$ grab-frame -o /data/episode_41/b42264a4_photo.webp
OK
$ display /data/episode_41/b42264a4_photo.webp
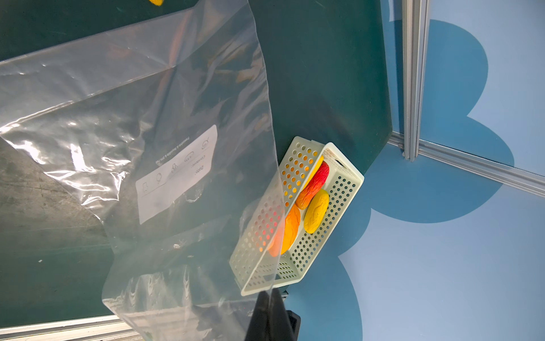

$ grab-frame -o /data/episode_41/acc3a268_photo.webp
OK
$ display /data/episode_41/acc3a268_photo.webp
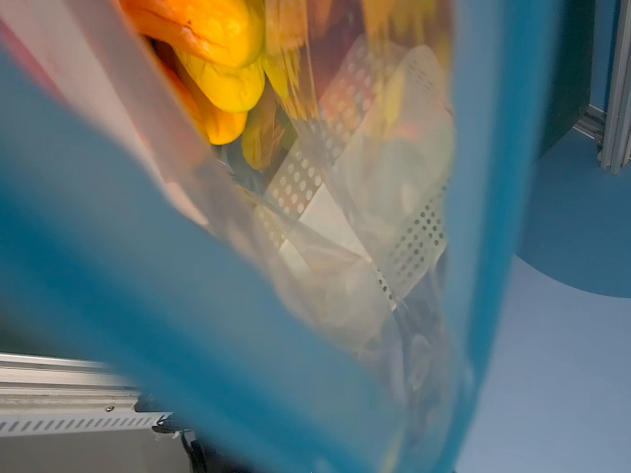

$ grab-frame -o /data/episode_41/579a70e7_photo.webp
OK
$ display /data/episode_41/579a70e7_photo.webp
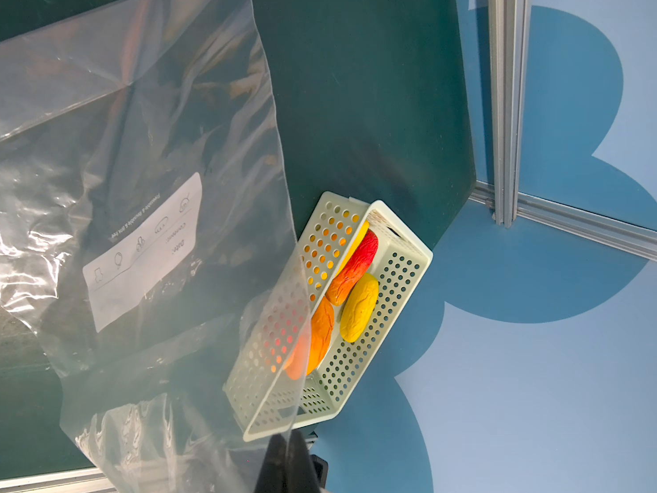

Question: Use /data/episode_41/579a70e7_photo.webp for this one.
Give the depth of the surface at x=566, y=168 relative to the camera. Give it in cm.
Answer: 58.4

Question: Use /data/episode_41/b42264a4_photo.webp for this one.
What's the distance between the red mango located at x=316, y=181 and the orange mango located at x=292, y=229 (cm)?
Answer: 11.4

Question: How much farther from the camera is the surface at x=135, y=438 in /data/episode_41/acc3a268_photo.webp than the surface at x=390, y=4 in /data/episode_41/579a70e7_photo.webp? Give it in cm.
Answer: 20.8

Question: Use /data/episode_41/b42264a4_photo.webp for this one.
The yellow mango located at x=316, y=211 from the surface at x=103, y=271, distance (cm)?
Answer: 43.9

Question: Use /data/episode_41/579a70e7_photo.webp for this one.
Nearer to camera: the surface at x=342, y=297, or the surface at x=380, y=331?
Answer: surface at x=342, y=297

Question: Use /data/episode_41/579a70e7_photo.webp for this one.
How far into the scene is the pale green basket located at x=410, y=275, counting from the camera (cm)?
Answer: 53.6

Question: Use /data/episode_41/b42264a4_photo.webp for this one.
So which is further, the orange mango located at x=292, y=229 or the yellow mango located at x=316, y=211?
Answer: yellow mango

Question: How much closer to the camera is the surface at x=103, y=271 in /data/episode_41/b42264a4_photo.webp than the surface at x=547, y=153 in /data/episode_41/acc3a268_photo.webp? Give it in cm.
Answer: 29.9

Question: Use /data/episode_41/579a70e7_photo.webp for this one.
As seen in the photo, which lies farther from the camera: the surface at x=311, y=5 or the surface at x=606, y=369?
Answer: surface at x=606, y=369

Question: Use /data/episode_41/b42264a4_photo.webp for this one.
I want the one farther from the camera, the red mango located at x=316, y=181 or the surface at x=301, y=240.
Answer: surface at x=301, y=240

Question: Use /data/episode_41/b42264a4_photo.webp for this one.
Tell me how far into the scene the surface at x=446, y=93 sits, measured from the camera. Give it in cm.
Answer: 44.4

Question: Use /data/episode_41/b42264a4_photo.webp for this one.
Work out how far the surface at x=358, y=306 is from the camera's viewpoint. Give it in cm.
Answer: 62.6

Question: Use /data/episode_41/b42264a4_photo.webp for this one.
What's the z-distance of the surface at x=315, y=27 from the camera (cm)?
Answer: 30.1

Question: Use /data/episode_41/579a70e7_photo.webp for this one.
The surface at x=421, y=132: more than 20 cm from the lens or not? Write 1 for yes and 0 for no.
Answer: 1

